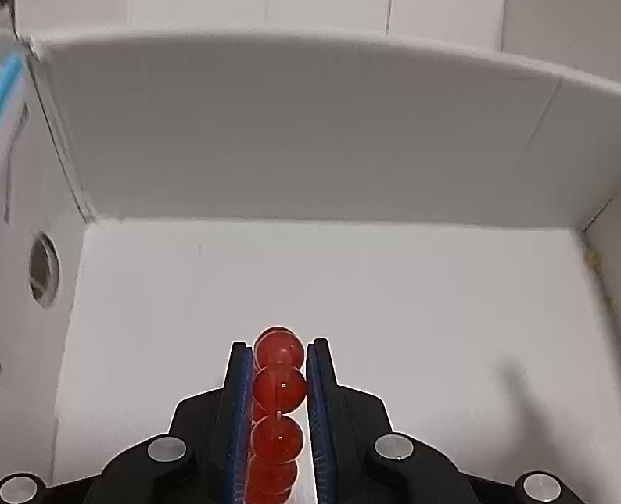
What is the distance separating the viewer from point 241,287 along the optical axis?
246 millimetres

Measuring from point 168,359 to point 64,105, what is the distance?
0.420ft

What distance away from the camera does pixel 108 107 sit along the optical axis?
0.190 metres

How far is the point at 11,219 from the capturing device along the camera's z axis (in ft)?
0.517

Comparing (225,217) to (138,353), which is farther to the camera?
(225,217)

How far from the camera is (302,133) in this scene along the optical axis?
0.713 ft

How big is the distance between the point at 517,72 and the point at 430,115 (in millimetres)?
47

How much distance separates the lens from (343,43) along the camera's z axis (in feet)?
0.584

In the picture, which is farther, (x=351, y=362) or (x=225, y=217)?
(x=225, y=217)

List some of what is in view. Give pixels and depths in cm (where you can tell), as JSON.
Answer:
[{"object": "red bead bracelet", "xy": [276, 420]}, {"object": "open white box", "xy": [343, 137], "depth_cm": 22.1}]

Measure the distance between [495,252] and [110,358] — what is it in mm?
227

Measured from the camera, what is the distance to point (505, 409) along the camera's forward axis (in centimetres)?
22.8

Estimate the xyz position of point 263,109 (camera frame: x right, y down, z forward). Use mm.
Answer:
(-20, -62, 203)

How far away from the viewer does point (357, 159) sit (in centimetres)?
23.5

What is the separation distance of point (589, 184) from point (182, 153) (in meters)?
0.237

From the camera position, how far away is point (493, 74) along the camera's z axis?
0.635 feet

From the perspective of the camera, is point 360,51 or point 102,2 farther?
point 102,2

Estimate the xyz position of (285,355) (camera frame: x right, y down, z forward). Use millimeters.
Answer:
(-7, 28, 126)
